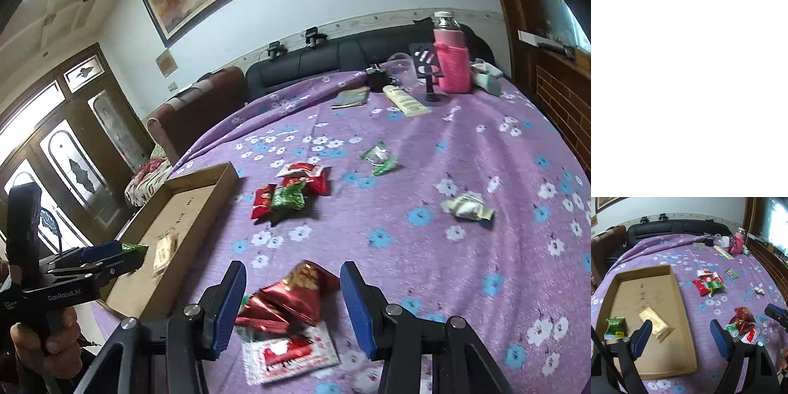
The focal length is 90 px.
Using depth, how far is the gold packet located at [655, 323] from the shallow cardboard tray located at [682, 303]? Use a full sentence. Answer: A string stretched from the gold packet located at [655, 323] to the shallow cardboard tray located at [682, 303] would measure 2.8 inches.
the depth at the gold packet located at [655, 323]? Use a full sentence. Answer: In camera coordinates, the gold packet located at [655, 323] has a depth of 7.0 inches.
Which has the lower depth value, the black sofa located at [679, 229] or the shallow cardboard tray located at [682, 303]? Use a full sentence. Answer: In the comparison between the black sofa located at [679, 229] and the shallow cardboard tray located at [682, 303], the closer to the camera is the shallow cardboard tray.
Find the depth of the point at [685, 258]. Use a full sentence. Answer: The scene depth at the point at [685, 258] is 15.3 inches.
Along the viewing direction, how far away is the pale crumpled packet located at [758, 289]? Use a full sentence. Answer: The pale crumpled packet located at [758, 289] appears at a camera distance of 11.4 inches.
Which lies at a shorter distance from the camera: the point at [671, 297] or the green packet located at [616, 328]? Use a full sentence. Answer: Of the green packet located at [616, 328] and the point at [671, 297], the one nearer the lens is the green packet located at [616, 328].
